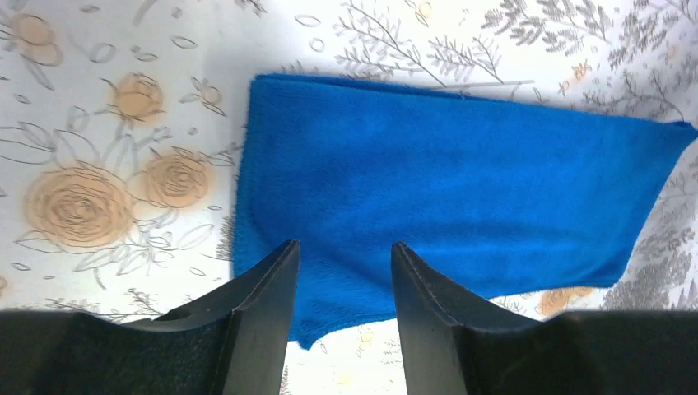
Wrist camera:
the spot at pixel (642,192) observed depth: 11.9 in
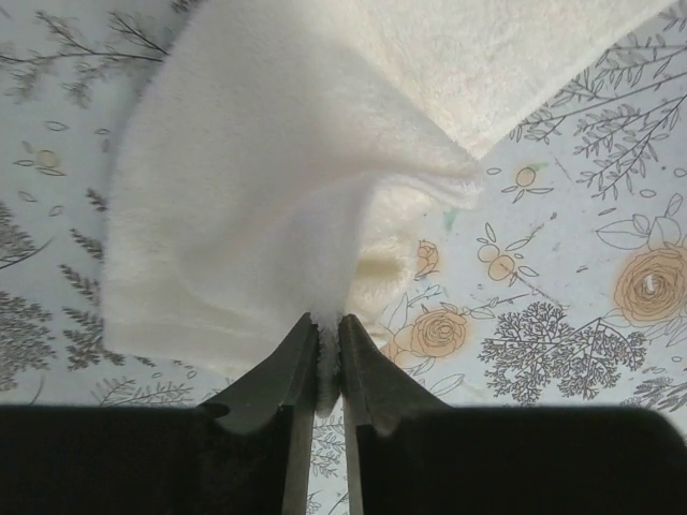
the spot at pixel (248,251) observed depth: 6.9 in
